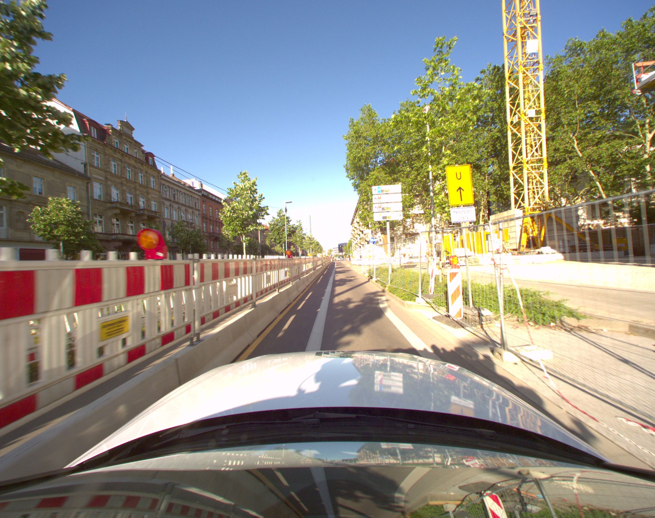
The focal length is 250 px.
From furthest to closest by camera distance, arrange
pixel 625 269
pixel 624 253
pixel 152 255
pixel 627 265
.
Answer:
pixel 152 255
pixel 624 253
pixel 627 265
pixel 625 269

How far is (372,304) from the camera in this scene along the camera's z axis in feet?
26.4

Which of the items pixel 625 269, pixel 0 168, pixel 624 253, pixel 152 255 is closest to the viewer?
pixel 0 168

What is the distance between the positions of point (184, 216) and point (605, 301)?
182ft

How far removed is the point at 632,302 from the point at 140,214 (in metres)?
46.7

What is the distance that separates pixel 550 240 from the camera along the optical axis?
23033 millimetres

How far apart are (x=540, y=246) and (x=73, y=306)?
29.8m

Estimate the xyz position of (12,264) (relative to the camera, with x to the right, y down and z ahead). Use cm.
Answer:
(-2924, 66, 2243)

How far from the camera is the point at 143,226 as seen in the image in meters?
37.8

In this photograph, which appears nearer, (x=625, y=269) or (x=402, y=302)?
(x=402, y=302)

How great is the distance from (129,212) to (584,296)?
44.4 metres

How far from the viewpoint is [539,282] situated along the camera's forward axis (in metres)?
9.97

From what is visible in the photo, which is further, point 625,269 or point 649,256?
point 649,256

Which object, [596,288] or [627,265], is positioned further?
[627,265]

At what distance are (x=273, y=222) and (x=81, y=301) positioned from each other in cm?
2166

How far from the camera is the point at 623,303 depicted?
222 inches

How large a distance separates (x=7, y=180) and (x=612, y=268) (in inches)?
841

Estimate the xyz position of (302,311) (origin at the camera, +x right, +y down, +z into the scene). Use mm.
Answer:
(-866, 1543, 7105)

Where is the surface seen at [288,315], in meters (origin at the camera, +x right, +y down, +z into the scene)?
(-1.20, 1.58, 6.75)

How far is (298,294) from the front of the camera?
33.1 ft

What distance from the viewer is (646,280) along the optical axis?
370 inches

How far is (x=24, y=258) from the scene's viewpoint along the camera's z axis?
76.1 feet

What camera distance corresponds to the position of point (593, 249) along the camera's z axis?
20.1 metres
